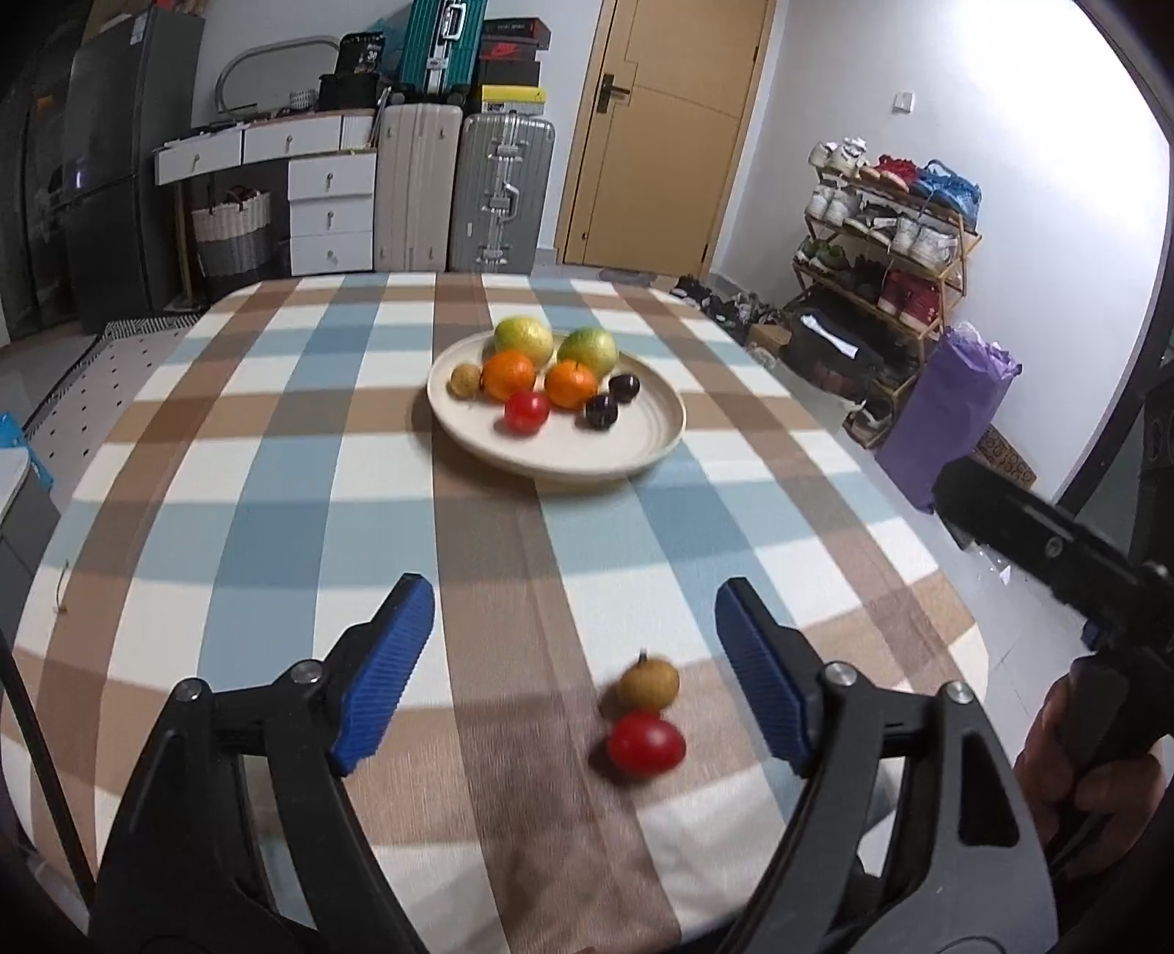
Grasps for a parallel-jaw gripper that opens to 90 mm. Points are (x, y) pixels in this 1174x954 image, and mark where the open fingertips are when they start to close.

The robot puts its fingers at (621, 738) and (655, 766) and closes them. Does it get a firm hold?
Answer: No

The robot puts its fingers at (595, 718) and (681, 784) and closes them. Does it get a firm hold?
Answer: Yes

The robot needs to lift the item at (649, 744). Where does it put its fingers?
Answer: [[604, 790], [668, 715]]

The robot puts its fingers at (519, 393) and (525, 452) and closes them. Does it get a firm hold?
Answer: No

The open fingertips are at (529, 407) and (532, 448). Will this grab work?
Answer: Yes

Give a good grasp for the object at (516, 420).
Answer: [[501, 412], [552, 438]]

